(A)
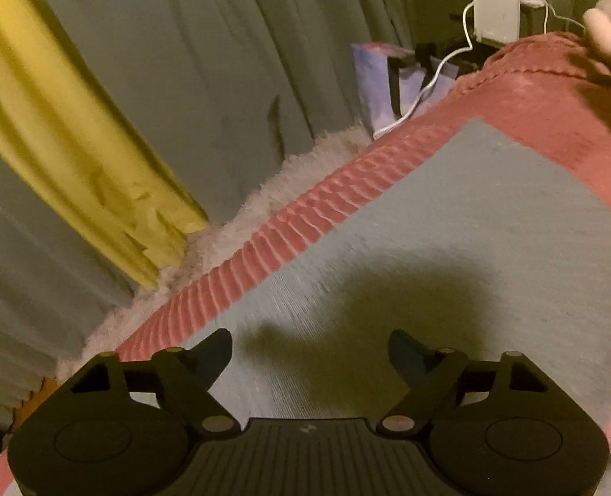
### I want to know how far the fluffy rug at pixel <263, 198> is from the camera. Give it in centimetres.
95.5cm

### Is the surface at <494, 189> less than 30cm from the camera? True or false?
true

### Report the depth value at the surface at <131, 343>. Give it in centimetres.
24.9cm

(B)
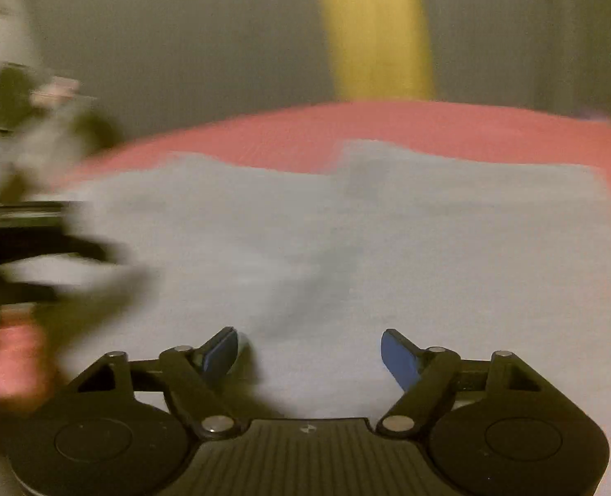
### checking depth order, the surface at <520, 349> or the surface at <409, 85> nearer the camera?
the surface at <520, 349>

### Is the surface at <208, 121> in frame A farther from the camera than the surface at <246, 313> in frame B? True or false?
true

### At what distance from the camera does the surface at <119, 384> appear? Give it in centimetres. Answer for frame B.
6.4cm

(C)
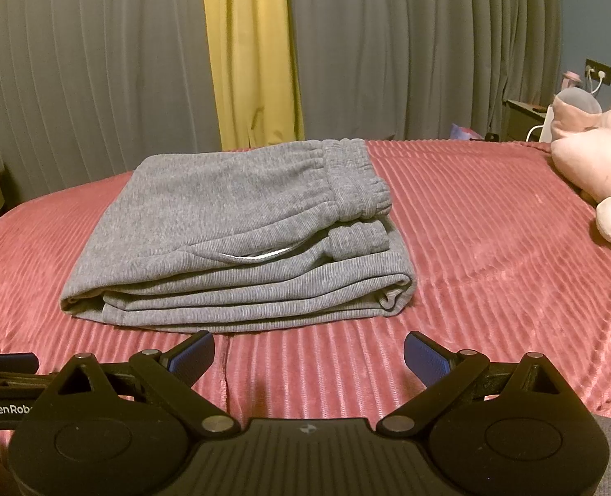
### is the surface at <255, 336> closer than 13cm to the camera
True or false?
false

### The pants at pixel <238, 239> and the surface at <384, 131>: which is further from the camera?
the surface at <384, 131>

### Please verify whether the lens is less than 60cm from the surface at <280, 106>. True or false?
false

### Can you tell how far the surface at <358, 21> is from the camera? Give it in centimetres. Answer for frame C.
87.9cm

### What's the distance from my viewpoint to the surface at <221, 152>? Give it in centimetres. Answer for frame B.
34.4cm

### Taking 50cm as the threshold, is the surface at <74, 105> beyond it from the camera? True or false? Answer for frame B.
true

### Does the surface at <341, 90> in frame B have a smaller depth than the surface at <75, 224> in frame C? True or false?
false

